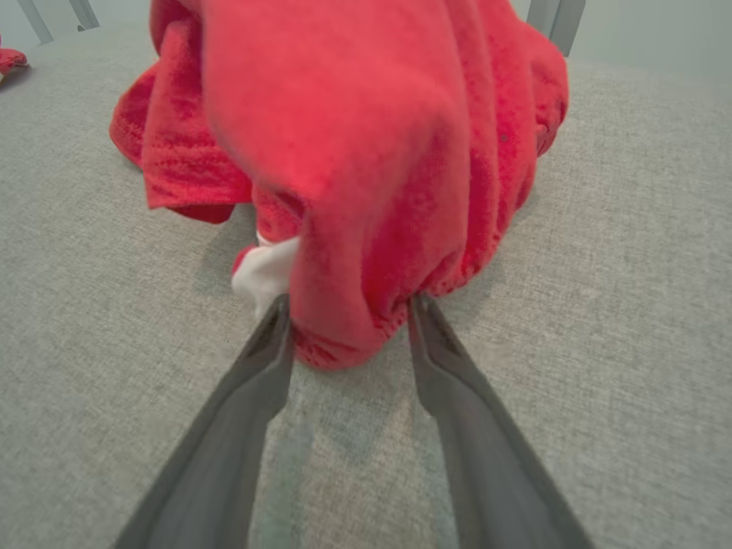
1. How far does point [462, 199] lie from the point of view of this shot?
3.3 in
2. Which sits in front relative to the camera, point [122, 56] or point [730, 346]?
Point [730, 346]
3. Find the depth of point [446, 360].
3.3 in
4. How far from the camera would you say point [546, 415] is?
4.4 in
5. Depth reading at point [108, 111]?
9.6 in
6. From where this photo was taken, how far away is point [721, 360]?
4.7 in
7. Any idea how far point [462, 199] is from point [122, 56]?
15.1 in
